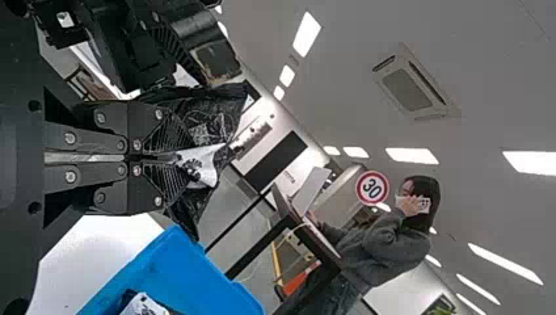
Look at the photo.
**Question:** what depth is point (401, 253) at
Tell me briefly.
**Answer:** 1.29 meters from the camera.

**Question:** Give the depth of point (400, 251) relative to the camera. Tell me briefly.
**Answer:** Estimated at 1.29 meters.

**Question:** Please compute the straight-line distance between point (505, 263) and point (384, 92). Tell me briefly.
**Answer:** I'd say 3.42 meters.

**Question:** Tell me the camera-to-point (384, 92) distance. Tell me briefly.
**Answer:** Estimated at 3.53 meters.

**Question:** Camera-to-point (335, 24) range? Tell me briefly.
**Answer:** I'd estimate 3.27 meters.

